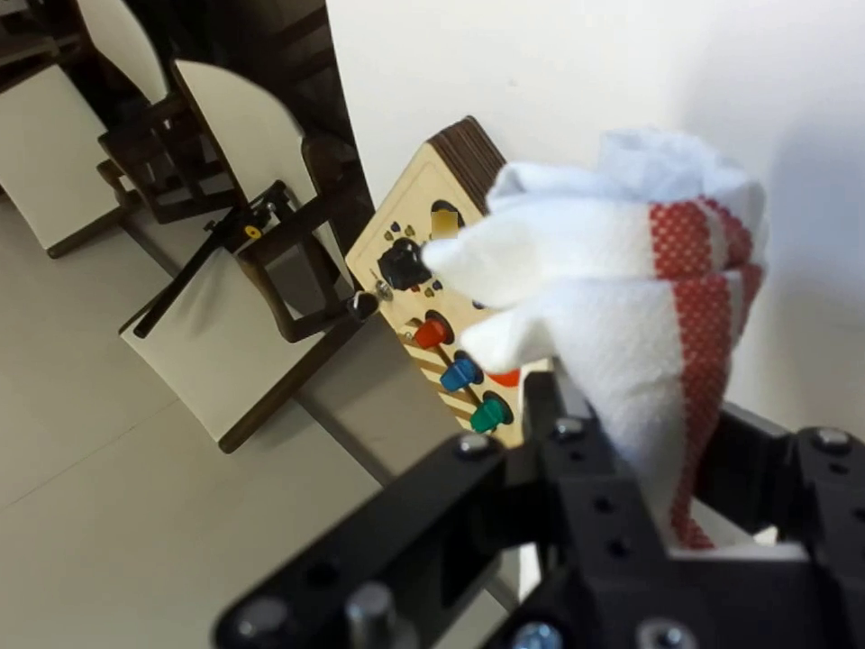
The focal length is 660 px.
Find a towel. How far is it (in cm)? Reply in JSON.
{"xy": [610, 258], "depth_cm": 13.1}
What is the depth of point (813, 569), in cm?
8.8
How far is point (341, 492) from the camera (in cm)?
150.8
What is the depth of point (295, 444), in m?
1.576
